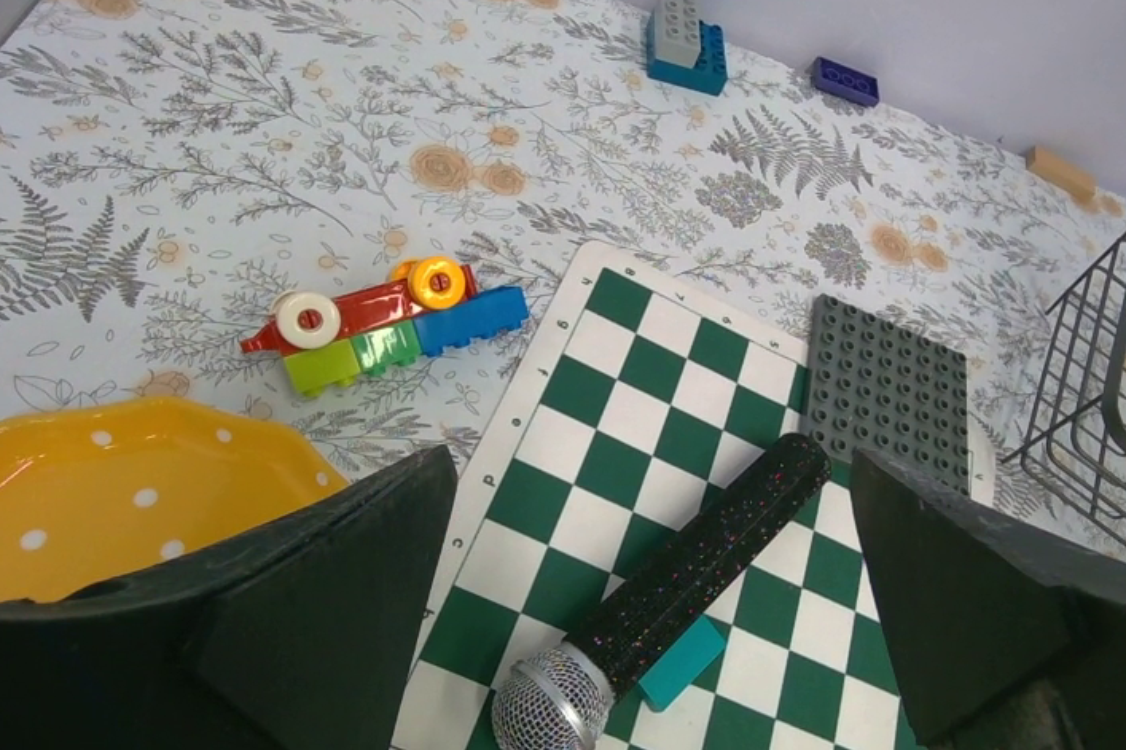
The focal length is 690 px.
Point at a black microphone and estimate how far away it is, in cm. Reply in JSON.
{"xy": [703, 569], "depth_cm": 34.7}
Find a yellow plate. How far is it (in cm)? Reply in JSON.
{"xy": [120, 499], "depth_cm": 26.9}
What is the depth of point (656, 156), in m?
0.52
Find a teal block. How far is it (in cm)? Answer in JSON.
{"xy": [684, 660], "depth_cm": 34.8}
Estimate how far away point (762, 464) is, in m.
0.39
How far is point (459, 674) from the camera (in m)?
0.32
